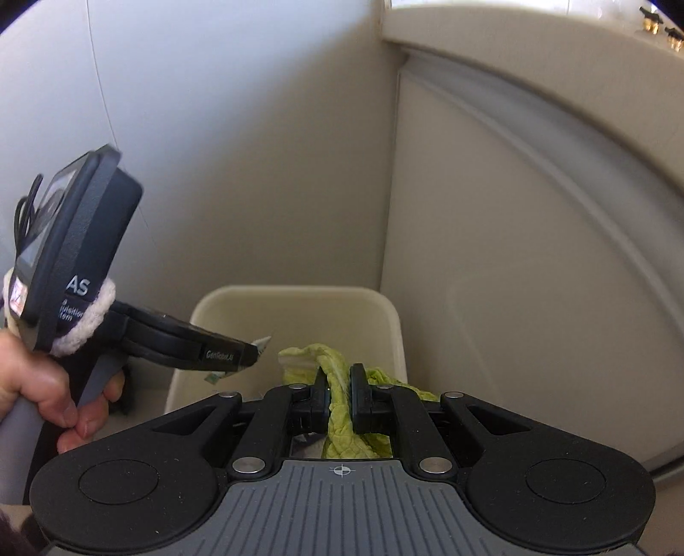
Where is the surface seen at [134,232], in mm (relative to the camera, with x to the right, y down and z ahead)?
(-325, -96, 406)

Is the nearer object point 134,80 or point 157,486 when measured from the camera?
point 157,486

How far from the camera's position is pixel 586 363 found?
12.5 cm

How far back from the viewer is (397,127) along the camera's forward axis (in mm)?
354

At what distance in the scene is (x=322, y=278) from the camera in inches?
21.21

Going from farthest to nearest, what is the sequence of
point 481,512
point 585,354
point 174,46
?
1. point 174,46
2. point 585,354
3. point 481,512

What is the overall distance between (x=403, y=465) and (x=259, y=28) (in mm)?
380

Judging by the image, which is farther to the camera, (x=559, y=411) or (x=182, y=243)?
(x=182, y=243)

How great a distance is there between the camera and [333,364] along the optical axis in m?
0.131

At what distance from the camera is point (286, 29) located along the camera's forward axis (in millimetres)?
246

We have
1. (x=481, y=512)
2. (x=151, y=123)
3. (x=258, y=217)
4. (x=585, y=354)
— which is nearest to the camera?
(x=481, y=512)

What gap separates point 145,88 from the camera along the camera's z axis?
258mm

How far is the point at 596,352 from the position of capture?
11.8 centimetres

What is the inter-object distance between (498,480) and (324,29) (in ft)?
1.258

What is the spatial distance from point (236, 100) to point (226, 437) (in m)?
0.358

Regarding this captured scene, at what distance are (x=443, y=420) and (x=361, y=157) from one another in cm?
36.8

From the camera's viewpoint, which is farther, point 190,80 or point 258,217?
point 258,217

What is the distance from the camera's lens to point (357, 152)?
1.242 feet

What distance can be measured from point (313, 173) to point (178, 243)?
236 mm

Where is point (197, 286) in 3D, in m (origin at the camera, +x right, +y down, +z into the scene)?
(-0.257, -0.015, 0.510)

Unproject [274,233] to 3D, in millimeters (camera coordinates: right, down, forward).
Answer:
(-106, -91, 459)

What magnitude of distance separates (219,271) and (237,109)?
0.267 meters

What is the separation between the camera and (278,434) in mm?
71
